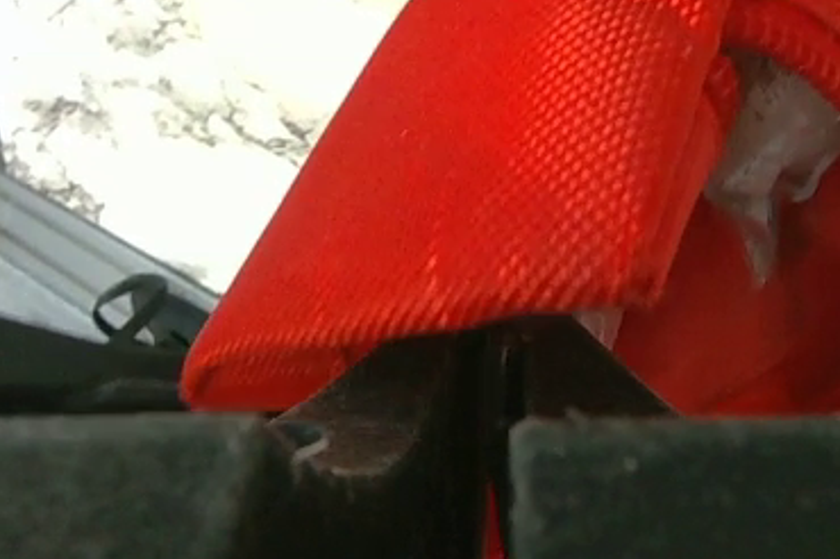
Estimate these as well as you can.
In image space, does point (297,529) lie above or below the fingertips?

below

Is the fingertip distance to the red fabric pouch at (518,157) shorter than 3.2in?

yes

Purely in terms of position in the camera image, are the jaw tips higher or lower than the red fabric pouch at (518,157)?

lower

